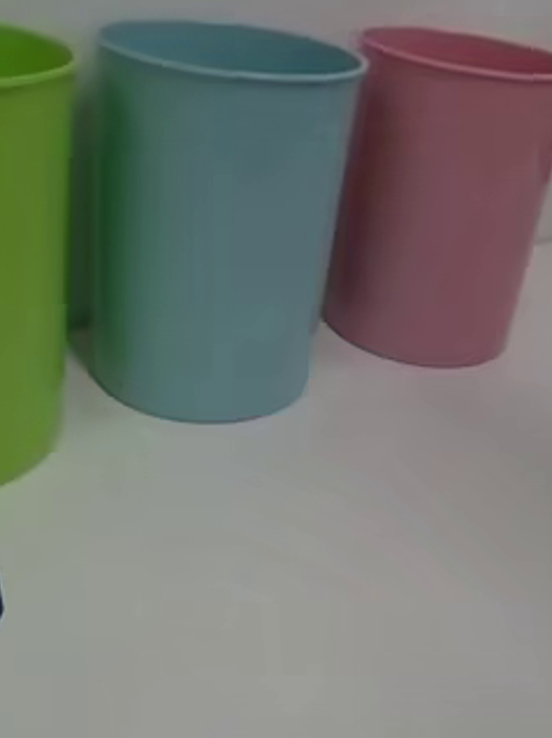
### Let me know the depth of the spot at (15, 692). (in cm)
Approximately 38 cm

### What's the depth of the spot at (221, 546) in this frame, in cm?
Approximately 47 cm

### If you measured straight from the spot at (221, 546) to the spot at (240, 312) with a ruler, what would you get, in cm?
Approximately 14 cm

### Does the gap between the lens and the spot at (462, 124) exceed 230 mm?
Yes

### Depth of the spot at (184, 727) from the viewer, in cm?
Approximately 38 cm

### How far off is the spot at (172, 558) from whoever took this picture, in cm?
Approximately 46 cm

